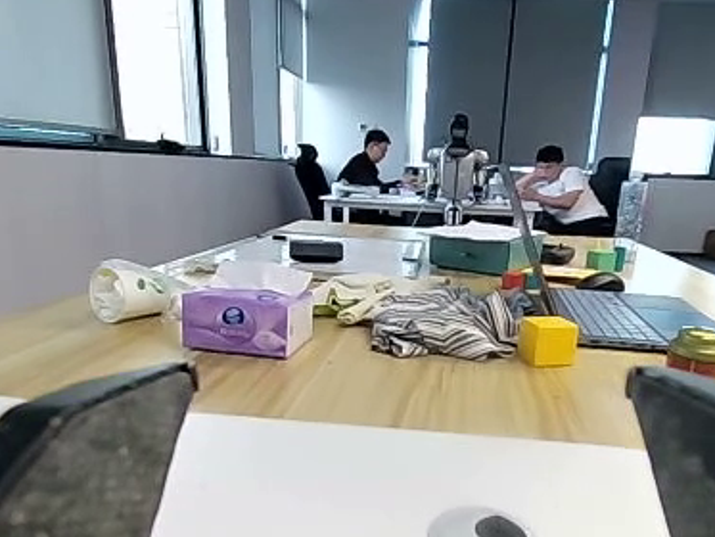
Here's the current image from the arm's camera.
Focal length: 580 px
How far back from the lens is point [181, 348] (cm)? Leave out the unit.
65.3
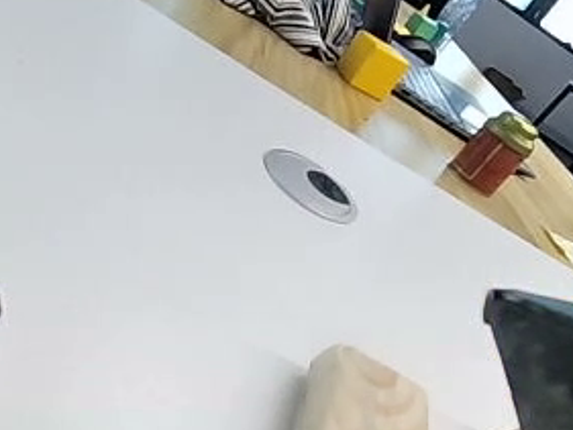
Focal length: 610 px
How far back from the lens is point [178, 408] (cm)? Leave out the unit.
15.6
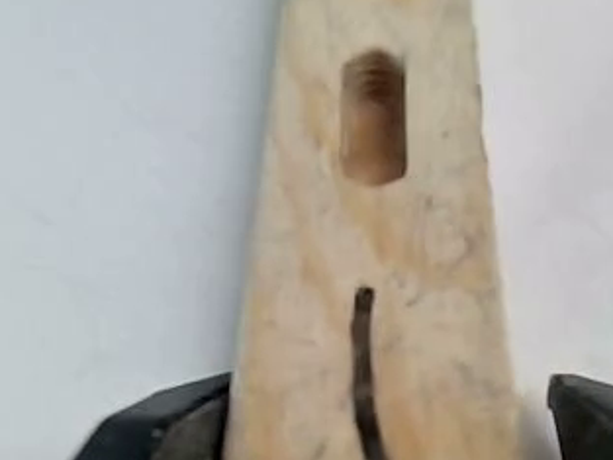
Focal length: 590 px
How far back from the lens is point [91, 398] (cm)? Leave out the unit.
10.1
